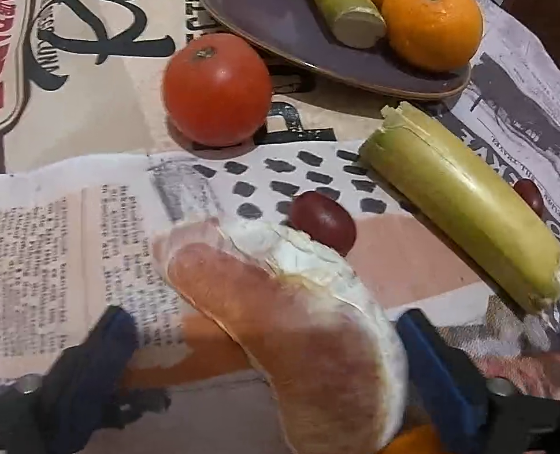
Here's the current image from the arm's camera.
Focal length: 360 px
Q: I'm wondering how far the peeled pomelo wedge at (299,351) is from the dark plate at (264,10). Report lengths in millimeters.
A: Estimated: 205 millimeters.
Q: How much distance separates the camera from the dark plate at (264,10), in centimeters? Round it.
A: 20 centimeters or so.
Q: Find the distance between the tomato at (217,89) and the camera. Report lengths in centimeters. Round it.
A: 13 centimeters from the camera.
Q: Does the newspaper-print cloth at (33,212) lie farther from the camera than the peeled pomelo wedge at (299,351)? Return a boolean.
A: True
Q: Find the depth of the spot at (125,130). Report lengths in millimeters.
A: It's 150 millimeters away.
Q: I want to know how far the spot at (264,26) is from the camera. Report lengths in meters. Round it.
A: It's about 0.19 meters away.
